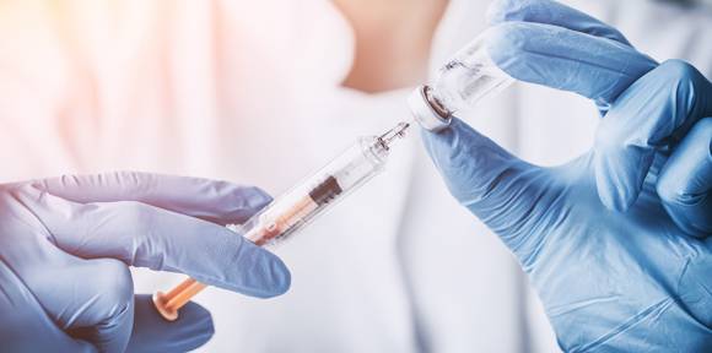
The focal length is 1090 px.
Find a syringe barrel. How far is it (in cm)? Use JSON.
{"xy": [316, 194], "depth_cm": 33.1}
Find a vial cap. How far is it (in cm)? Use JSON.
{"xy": [426, 110], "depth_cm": 32.3}
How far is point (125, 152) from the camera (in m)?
0.348
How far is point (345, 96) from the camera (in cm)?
36.8
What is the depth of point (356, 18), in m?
0.377
